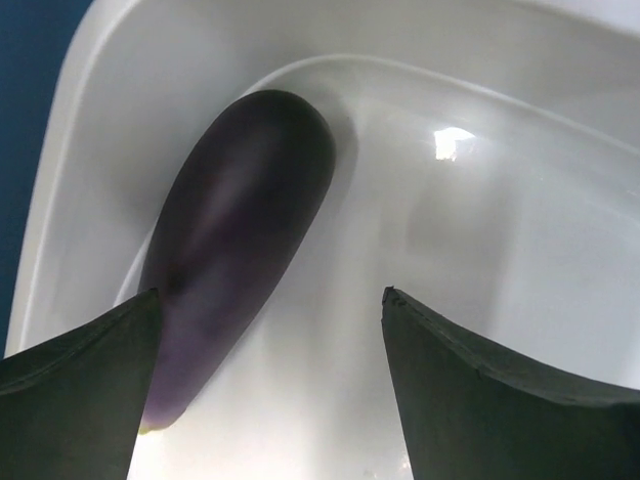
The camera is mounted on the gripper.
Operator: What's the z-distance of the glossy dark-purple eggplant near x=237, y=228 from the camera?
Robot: Estimated at 0.145 m.
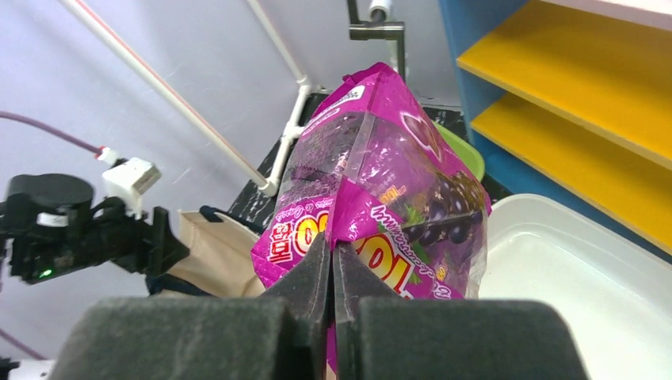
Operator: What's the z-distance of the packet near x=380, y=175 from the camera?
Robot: Estimated at 0.147 m.
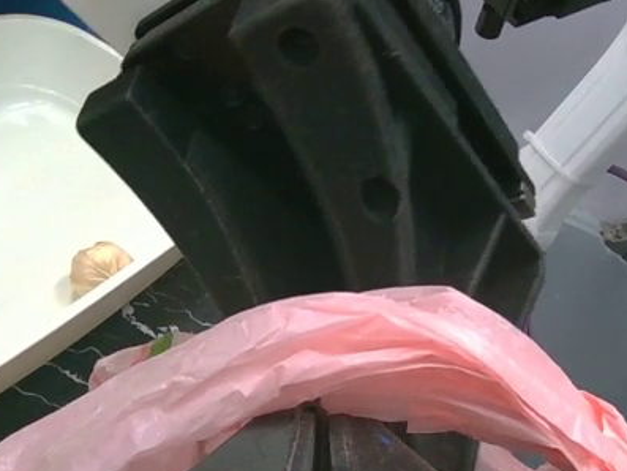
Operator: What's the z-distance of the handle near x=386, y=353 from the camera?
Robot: Estimated at 0.098 m.
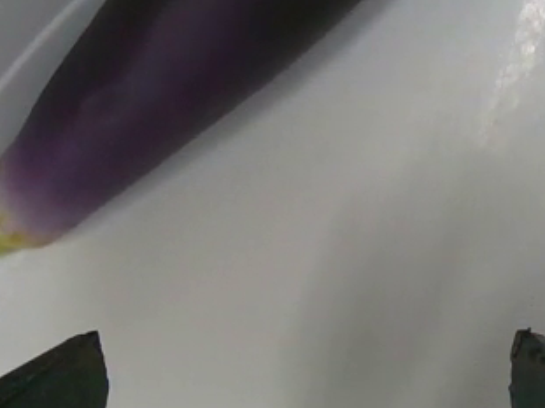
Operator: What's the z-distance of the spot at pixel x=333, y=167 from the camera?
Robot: Estimated at 0.246 m.
